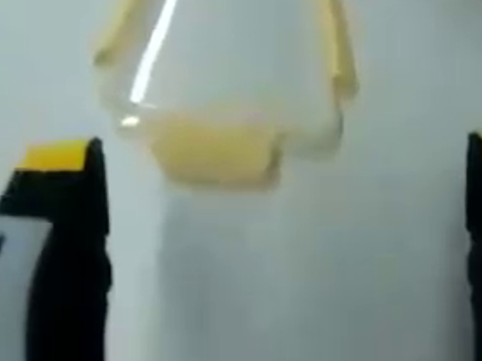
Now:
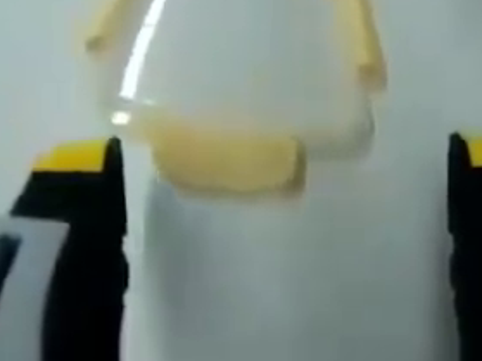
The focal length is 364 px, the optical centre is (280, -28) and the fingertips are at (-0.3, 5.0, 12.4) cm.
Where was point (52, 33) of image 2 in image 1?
[66, 49]
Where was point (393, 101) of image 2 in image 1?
[364, 107]
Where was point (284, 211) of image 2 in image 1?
[262, 200]
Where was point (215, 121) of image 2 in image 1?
[207, 122]
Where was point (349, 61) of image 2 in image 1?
[324, 72]
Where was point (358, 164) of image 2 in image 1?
[328, 162]
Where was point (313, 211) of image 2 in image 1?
[287, 201]
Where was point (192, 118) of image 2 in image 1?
[188, 120]
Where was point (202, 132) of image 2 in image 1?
[196, 131]
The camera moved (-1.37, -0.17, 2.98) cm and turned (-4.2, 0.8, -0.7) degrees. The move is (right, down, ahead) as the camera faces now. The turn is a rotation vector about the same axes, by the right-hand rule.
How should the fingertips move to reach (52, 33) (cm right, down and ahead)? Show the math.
Match in image 1: (66, 49)
Lens distortion: too large to triangulate
Depth by eye ≈ 17.9 cm
Right of the camera ≈ -13.2 cm
Down from the camera ≈ 3.5 cm
Offset = (right, down, depth) − fingertips = (-13.2, 3.5, 17.9) − (-0.3, 5.0, 12.4) = (-12.9, -1.5, 5.5) cm
Would closing now pinch that exact spot? no
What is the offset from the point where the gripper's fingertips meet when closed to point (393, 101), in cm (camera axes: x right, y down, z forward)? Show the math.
Match in image 1: (364, 107)
Lens distortion: large, but it has little effect on this depth
Corrected for the turn = (364, 107) rotated by (4.2, -0.8, 0.7) degrees = (355, 78)
Parallax in x = 355 − 393 = -38 px
Pixels from centre = 355 − 280 = 75 px
Depth = (focal length × move right − pixels from centre × move ahead) / parallax = (364 × (-1.37) − 75 × 2.98) / (-38) = (-498.68 − 223.5) / (-38) = -722.18 / (-38) = 19.0 cm
Right of the camera ≈ 6.4 cm
Down from the camera ≈ 7.3 cm
Offset = (right, down, depth) − fingertips = (6.4, 7.3, 19.0) − (-0.3, 5.0, 12.4) = (6.7, 2.3, 6.6) cm
Would closing now pinch that exact spot? no
